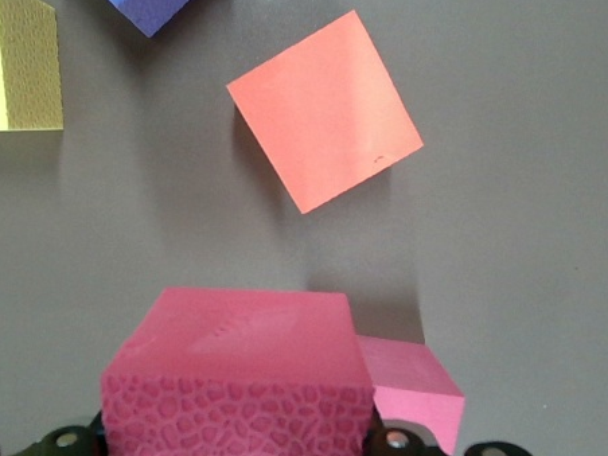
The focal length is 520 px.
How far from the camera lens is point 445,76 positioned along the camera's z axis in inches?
10.69

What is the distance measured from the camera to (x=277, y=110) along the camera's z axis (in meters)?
0.210

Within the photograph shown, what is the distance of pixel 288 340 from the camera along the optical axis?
133 mm

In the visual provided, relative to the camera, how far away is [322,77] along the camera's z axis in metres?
0.209

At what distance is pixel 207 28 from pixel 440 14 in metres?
0.119

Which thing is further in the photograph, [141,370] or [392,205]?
[392,205]

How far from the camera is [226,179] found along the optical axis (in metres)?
0.273

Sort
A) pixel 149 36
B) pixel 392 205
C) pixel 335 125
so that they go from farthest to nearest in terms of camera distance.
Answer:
pixel 392 205 → pixel 149 36 → pixel 335 125

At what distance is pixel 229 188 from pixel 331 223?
5.8 centimetres

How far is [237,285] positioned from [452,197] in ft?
0.412

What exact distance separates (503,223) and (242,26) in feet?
0.570

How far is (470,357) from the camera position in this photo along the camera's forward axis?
0.301m

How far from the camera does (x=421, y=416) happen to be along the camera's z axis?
0.239 metres

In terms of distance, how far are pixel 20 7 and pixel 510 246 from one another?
0.879 feet

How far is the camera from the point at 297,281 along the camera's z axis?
11.26 inches

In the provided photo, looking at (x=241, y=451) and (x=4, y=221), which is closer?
(x=241, y=451)

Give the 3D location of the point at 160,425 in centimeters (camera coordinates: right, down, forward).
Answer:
(-3.1, 4.3, 11.3)

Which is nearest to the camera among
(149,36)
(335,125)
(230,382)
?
(230,382)

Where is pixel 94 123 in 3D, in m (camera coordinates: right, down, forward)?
(-0.108, -0.054, 0.263)

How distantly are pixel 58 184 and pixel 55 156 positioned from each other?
0.015 m

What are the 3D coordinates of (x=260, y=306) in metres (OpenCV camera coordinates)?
(-0.013, 0.023, 0.155)

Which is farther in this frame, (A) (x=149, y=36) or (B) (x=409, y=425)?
(A) (x=149, y=36)

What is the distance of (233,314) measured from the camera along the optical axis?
0.148 m
